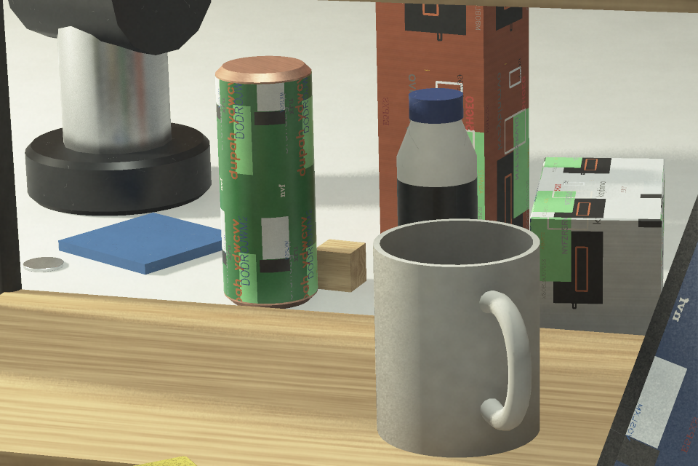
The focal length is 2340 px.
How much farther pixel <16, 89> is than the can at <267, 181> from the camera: 0.6 metres.
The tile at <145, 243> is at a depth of 1.4 metres.
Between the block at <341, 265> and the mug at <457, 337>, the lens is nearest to the mug.
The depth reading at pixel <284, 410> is 1.1 metres.
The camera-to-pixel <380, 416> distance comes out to 1.1 metres.
